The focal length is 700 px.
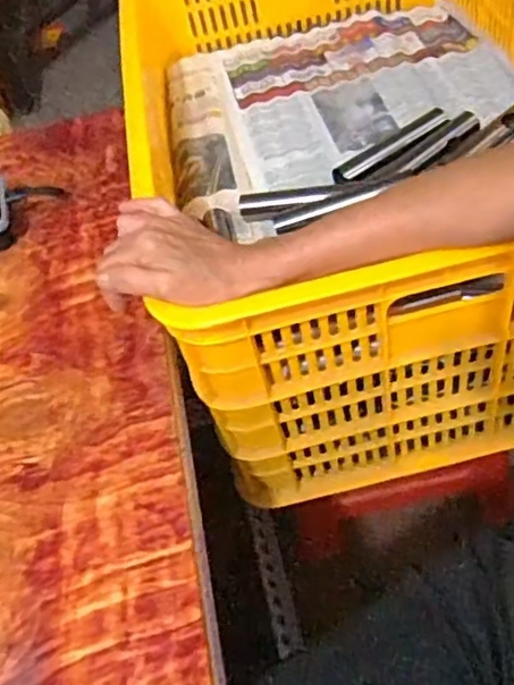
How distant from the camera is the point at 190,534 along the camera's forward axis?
474mm

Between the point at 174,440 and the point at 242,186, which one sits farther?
the point at 242,186

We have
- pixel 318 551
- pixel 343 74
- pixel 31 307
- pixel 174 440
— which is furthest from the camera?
pixel 318 551

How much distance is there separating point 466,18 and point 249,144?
32.6cm

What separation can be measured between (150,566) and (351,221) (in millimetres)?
260

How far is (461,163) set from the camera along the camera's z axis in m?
0.44

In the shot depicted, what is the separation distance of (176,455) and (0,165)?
412 mm

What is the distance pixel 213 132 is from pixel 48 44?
1.57m

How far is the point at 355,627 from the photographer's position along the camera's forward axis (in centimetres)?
99.1

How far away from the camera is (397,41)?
0.84m

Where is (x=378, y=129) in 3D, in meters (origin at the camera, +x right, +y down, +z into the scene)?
(0.135, -0.237, 0.746)

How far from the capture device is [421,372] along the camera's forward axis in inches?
23.33

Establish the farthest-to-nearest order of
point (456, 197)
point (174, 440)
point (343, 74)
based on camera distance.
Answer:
point (343, 74) → point (174, 440) → point (456, 197)

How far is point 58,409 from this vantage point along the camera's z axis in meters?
0.55

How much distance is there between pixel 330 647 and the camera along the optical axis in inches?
38.65

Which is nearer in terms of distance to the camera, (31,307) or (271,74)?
(31,307)

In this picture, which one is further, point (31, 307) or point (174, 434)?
point (31, 307)

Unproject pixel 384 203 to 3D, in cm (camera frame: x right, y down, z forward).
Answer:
(8.5, -9.4, 45.6)

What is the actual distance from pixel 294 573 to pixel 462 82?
2.341ft

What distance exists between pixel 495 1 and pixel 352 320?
0.45 m

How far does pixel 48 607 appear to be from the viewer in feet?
1.51

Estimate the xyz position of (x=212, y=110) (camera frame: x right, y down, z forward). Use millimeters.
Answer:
(-52, -283, 822)

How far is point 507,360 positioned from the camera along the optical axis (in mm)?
588
